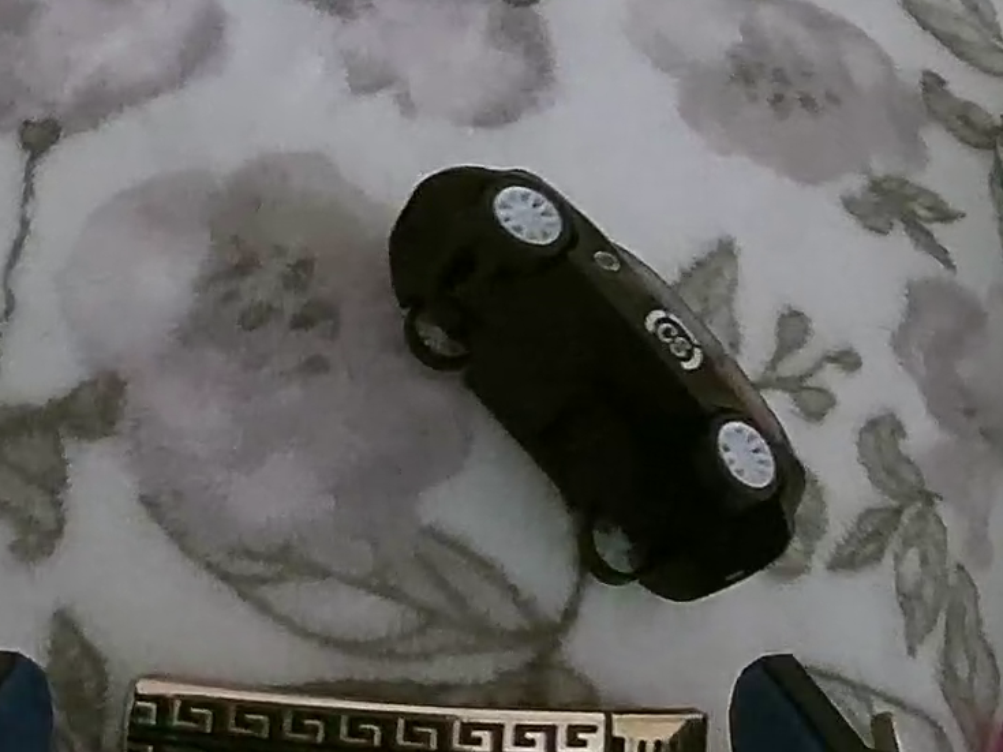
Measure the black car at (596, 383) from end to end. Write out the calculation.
Real span ≈ 7.2 cm
Edge pixels: (428, 176), (750, 572)
Span in pixels = √((750 - 428)² + (572 - 176)²) = 510 px
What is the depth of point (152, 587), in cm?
12.3
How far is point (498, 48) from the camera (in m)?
0.155
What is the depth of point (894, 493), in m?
0.138
